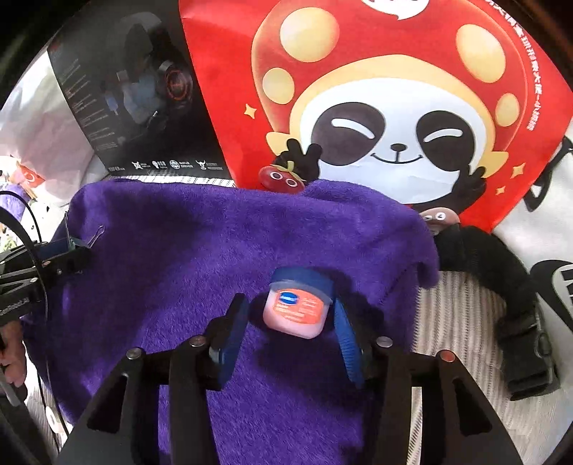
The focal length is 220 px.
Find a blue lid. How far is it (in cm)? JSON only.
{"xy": [303, 275], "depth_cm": 11.5}
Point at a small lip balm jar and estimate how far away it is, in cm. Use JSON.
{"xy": [299, 299], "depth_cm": 10.9}
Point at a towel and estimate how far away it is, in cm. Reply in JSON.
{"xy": [176, 250], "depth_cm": 14.9}
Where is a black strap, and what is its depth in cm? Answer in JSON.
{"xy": [468, 249], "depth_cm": 11.7}
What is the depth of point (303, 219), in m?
0.124
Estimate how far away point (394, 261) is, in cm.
10.6
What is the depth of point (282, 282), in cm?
11.3
